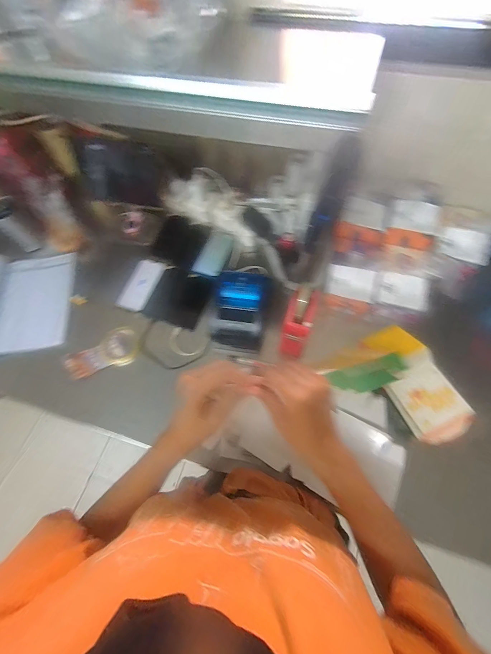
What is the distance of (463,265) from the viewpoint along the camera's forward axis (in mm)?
707

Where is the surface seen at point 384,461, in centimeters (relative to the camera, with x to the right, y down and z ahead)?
(26.3, 25.5, 52.9)

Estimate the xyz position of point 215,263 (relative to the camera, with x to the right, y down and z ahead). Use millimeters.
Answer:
(-85, -179, 781)

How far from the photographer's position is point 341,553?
29.1 centimetres

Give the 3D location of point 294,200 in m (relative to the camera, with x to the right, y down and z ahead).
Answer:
(0.137, -0.355, 0.780)

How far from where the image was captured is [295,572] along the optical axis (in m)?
0.23

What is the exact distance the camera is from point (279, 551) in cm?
25.1

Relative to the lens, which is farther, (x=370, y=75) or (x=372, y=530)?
(x=370, y=75)

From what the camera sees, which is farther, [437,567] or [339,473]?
[437,567]

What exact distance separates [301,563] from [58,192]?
1.00 meters

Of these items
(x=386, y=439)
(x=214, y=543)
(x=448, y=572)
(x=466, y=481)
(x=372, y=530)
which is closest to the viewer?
(x=214, y=543)

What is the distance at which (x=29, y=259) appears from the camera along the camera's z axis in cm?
80.1

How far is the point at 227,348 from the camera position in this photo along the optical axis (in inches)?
27.17

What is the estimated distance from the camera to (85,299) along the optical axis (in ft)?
2.51

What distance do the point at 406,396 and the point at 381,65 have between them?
735mm

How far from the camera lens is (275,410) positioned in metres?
0.31

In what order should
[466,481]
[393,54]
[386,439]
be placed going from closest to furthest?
[386,439] < [393,54] < [466,481]

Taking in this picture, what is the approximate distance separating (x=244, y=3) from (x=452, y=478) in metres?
1.49

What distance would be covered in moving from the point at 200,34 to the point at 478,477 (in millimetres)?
1456

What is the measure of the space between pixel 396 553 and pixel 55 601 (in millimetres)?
326

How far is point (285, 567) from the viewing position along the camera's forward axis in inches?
9.31

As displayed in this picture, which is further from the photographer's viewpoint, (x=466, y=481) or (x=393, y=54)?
(x=466, y=481)

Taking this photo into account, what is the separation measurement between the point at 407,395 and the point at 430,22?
0.76 metres
